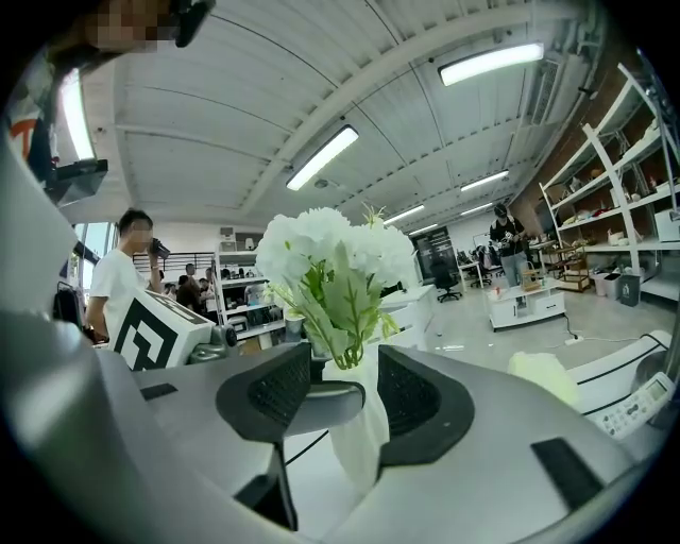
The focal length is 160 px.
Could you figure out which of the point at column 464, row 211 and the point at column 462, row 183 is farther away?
The point at column 464, row 211.
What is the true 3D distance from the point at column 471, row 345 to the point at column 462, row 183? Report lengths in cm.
424 centimeters.
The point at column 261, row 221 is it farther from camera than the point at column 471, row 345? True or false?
True.
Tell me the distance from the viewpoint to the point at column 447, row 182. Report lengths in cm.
342 centimeters.
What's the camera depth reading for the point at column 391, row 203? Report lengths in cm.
423 centimeters.
